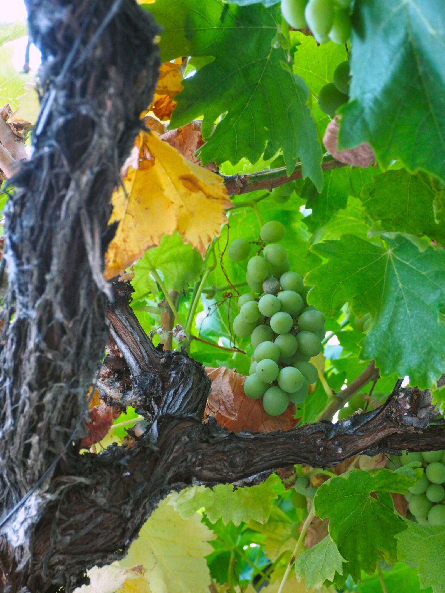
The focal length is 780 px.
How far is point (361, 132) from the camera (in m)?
0.40
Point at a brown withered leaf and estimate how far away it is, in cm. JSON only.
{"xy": [242, 406], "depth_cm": 59.4}
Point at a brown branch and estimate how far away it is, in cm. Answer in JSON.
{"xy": [270, 177], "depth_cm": 58.5}
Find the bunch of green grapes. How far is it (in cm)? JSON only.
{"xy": [276, 324], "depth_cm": 59.1}
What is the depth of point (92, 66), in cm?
35.3
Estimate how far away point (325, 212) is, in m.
0.66
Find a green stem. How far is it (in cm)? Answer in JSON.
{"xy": [198, 293], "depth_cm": 67.7}
